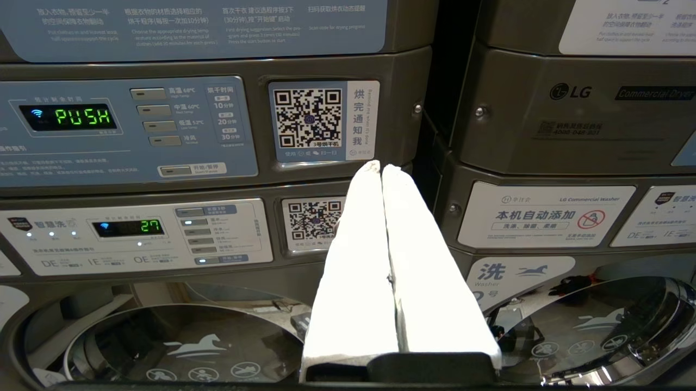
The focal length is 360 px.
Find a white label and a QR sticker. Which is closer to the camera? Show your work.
White label: at (518, 216), depth ≈ 44.1 cm
QR sticker: at (308, 106), depth ≈ 32.9 cm
Compare the depths: 32.9 < 44.1
Closer: QR sticker
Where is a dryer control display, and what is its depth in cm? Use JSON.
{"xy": [143, 238], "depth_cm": 40.8}
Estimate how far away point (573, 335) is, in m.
0.676
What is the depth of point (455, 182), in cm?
43.2
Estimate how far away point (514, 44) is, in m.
0.317
